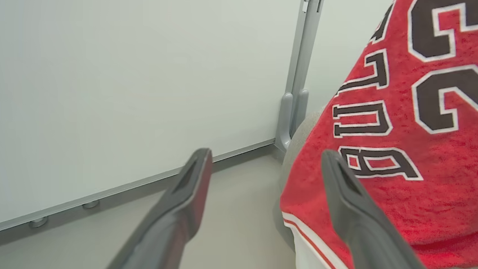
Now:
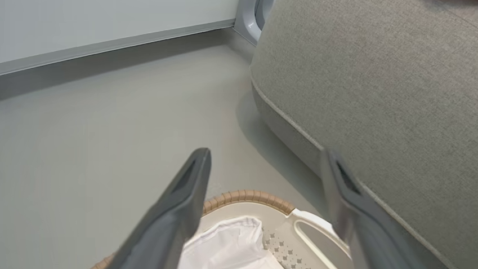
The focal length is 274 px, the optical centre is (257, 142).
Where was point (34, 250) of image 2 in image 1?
out of view
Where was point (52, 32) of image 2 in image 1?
[157, 164]
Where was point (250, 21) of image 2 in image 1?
[286, 139]
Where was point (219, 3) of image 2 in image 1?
[262, 130]
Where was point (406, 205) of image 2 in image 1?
out of view
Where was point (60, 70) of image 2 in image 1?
[157, 183]
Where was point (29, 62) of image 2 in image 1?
[142, 182]
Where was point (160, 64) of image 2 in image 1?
[221, 175]
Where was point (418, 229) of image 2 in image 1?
out of view
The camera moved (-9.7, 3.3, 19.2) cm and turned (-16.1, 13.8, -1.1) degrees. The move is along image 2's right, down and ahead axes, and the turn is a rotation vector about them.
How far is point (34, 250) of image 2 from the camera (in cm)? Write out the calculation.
Match in image 1: out of view, so can't triangulate
Depth ≈ 30.5 cm
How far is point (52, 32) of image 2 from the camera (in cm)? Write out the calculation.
Match in image 1: (157, 164)
Lens distortion: too large to triangulate
Depth ≈ 39.9 cm
